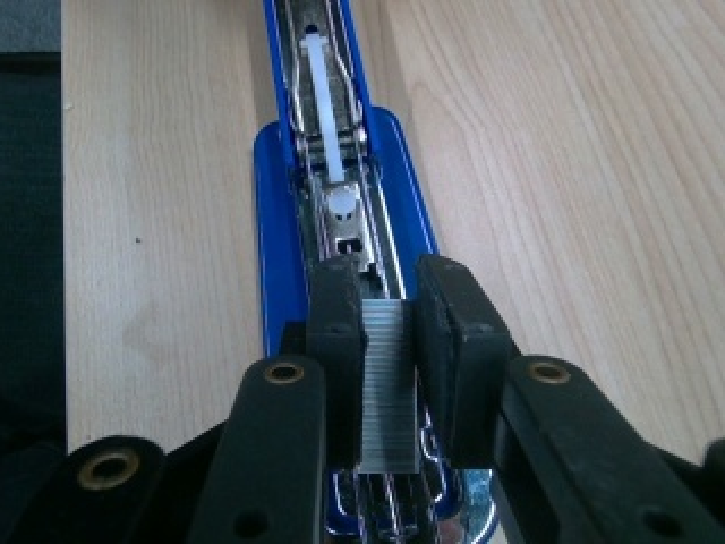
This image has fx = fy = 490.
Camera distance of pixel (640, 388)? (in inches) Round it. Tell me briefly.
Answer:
Pixel (640, 388) appears at a camera distance of 6 inches.
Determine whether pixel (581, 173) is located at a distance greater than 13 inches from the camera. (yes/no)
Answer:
No
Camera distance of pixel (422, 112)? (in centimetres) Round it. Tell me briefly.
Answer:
Seen from the camera, pixel (422, 112) lies at a depth of 17 centimetres.
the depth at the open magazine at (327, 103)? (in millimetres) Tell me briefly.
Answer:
From the viewpoint of this photo, the open magazine at (327, 103) is 135 millimetres away.
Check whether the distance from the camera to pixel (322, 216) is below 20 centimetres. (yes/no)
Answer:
Yes
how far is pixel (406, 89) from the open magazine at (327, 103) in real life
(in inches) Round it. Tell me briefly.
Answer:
Pixel (406, 89) lies at a distance from the open magazine at (327, 103) of about 2 inches.
